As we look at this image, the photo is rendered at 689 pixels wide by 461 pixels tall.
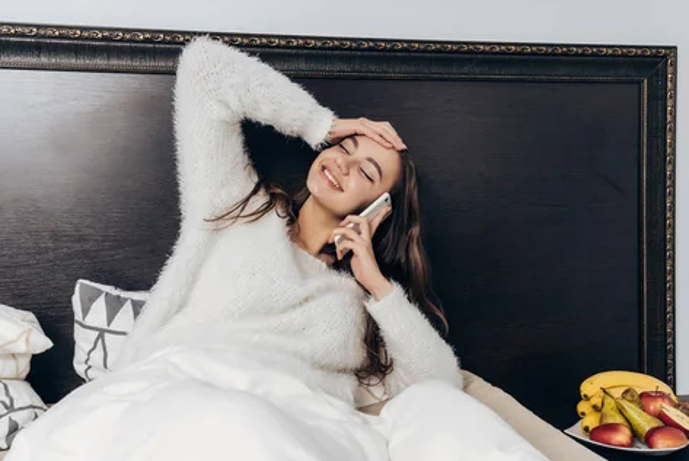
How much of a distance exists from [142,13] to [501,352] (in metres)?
1.30

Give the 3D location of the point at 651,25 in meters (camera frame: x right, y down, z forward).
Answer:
(0.90, -0.60, 2.12)

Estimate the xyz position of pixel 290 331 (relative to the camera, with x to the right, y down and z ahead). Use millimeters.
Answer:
(-121, 227, 1626)

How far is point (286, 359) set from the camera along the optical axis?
1546 mm

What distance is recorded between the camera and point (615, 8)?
210cm

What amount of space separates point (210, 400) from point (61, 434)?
1.19 feet

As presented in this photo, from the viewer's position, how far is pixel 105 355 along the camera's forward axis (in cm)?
167

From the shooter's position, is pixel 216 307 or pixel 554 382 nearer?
pixel 216 307

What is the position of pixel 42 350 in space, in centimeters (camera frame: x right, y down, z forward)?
(-65, 26, 158)

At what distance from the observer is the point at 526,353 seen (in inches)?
79.4

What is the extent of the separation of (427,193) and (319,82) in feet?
1.33

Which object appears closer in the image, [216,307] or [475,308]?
[216,307]

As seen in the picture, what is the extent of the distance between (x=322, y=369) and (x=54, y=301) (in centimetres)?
68

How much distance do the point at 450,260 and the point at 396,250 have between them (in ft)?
0.75

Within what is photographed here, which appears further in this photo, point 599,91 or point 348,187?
point 599,91

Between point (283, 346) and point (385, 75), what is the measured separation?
0.78 meters

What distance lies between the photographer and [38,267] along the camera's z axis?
176cm

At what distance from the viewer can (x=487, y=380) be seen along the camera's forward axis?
1.99 m

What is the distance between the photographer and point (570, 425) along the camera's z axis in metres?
1.94

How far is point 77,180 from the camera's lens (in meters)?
1.79

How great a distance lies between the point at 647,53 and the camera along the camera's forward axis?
2037mm
